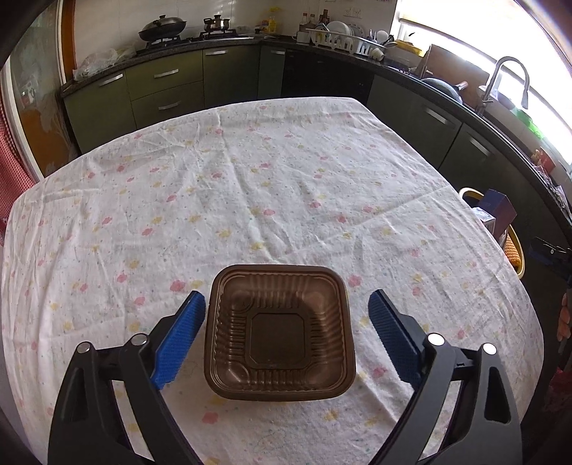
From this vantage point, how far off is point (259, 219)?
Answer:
17.5 cm
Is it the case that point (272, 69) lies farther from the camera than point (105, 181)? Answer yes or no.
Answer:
yes
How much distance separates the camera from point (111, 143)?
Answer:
19.4 cm
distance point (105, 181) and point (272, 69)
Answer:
134.7 cm
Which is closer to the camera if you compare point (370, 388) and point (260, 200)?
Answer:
point (370, 388)
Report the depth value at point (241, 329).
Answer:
12.1 cm
